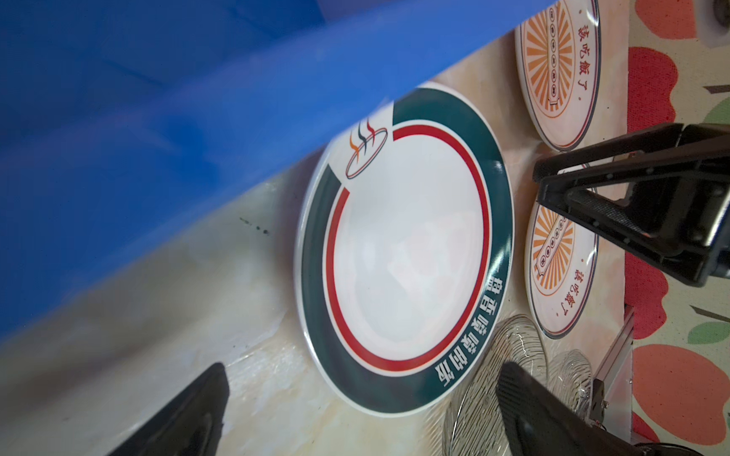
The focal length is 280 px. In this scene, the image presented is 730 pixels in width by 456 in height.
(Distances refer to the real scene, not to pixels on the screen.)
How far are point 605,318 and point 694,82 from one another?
1.203 ft

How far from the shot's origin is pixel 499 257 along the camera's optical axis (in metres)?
0.226

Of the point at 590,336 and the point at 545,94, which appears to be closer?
the point at 545,94

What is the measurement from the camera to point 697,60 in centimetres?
41.6

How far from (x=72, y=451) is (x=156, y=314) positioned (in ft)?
0.151

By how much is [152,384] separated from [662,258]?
0.244 m

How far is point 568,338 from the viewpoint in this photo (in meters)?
0.370

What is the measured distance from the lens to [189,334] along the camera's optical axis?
4.56 inches

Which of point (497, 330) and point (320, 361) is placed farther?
point (497, 330)

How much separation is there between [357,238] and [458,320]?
0.107 meters

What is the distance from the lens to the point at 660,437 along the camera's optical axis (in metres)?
0.600

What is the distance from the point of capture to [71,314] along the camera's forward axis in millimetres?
95

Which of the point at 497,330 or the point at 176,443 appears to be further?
the point at 497,330

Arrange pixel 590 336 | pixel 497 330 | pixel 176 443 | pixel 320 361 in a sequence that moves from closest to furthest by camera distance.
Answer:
pixel 176 443, pixel 320 361, pixel 497 330, pixel 590 336

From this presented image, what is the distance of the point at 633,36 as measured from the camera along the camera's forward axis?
461 mm

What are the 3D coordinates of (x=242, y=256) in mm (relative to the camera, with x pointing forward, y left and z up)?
(125, 54, -12)

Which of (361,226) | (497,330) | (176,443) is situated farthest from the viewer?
(497,330)

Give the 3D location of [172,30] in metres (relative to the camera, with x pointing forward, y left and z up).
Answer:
(0.098, 0.069, 0.067)

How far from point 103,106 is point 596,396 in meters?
0.619

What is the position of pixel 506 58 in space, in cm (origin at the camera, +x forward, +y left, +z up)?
(23.2, -12.0, 13.4)

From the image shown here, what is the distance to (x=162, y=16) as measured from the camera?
0.096 meters

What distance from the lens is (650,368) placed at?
577 millimetres
